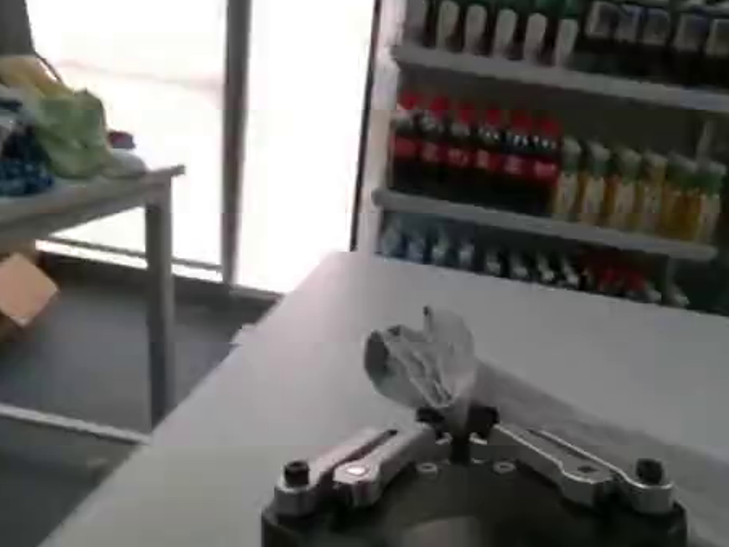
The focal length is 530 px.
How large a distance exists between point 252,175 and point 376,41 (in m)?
1.052

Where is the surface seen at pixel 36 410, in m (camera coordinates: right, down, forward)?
(-0.928, 0.392, 1.613)

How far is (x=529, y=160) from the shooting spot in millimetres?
1313

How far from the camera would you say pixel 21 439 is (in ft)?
4.929

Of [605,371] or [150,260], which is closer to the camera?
[605,371]

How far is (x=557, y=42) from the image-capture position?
1249 mm

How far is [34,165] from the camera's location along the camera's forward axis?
81.1cm

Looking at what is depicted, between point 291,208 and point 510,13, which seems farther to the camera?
point 291,208

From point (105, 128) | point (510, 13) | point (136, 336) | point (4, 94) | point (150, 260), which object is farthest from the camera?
point (136, 336)

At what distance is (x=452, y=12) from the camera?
128.2cm

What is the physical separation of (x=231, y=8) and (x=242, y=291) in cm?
105.4

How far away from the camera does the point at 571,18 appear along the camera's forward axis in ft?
4.060

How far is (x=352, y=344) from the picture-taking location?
44.9 cm

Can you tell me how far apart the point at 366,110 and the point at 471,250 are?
1.554 ft

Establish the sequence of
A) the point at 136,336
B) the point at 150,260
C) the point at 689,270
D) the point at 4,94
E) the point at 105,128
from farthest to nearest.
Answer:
the point at 136,336
the point at 689,270
the point at 150,260
the point at 105,128
the point at 4,94

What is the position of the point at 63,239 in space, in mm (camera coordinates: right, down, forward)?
(-1264, -142, 2404)

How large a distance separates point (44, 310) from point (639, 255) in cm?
213.1

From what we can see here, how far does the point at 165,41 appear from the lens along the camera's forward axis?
82.01 inches

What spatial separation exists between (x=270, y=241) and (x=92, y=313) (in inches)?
28.94

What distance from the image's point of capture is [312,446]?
32.1cm

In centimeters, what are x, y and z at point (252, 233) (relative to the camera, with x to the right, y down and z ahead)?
(-44.1, -16.1, 220.4)

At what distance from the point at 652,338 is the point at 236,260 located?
189.6 centimetres

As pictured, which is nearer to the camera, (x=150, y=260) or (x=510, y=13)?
(x=150, y=260)
